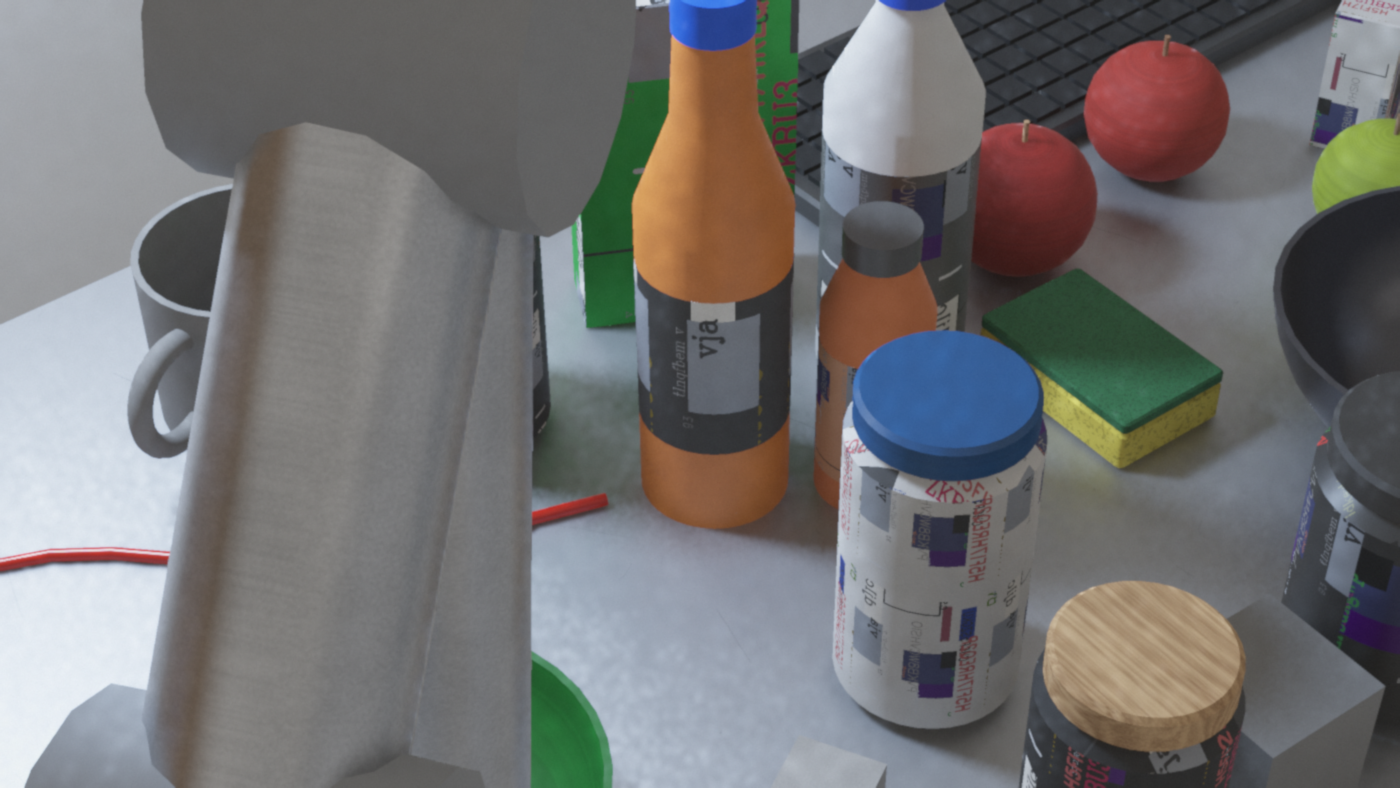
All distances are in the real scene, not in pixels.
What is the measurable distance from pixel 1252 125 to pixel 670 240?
41.5cm

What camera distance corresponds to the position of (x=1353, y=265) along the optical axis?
3.252ft

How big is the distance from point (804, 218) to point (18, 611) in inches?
15.64

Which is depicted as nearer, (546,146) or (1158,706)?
(546,146)

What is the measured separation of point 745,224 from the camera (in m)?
0.832

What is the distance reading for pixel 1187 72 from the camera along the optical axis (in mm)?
1061

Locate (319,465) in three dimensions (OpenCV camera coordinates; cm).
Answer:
(-6.8, 1.3, 41.8)

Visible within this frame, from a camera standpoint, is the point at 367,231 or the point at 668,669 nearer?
the point at 367,231

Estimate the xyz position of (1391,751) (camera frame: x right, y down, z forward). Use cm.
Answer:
(24.9, 12.9, 83.7)

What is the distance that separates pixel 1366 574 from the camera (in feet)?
2.625

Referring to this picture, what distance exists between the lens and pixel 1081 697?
2.268 feet

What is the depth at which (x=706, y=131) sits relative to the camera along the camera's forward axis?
32.15 inches

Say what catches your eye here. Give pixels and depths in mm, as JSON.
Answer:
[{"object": "sponge", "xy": [1107, 366], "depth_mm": 959}]

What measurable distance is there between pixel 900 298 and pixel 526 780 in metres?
0.373

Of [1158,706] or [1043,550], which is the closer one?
[1158,706]

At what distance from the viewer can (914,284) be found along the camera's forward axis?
2.847 feet

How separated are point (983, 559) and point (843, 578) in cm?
5.9

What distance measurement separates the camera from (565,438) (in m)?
0.966
